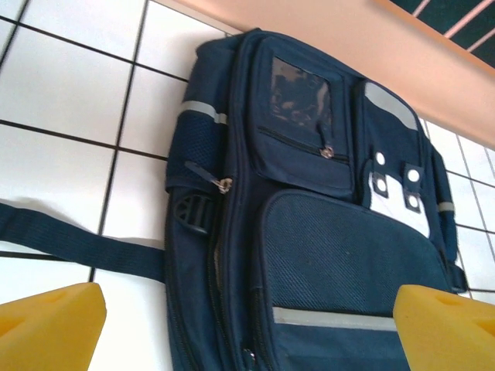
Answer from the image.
Query: What would the camera-frame (x right, y down, z forward) coordinates of the black buckle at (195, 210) be, in cm, if you shifted the origin to the gripper's fingertips?
Result: (-4.2, -1.5, 15.2)
Query: Along the camera's axes (x right, y down, z forward), how many cm is the zip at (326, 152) from the gripper's fingertips in x, in y, and in z? Make each value positive if it lies on that axis's positive side of the fingertips.
Result: (7.8, -6.9, 21.1)
